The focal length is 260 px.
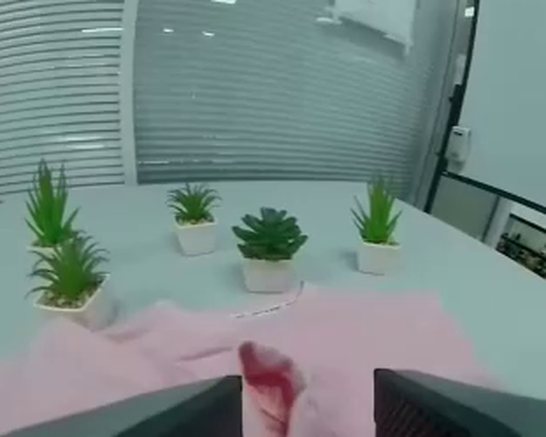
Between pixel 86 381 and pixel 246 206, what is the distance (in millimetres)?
418

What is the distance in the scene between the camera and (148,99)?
63.0cm

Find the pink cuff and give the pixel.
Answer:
(273,394)

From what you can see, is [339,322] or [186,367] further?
[339,322]

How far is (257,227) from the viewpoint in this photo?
26.4 cm

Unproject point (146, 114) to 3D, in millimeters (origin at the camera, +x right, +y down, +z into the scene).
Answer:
(-324, -268, 643)

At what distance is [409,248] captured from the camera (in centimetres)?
41.2

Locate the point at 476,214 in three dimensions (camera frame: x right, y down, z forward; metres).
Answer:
(1.308, -0.050, 1.432)

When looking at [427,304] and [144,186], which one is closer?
[427,304]

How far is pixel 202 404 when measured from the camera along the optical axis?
0.212ft

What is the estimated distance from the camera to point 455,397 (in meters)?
0.05

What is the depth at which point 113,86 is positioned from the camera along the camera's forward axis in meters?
0.59

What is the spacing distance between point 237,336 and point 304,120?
717 millimetres

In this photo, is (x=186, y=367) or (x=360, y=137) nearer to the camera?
(x=186, y=367)

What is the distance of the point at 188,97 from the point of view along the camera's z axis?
26.07 inches

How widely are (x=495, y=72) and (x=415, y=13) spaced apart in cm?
35.8

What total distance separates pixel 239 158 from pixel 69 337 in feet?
2.16

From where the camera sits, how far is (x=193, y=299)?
0.863 feet
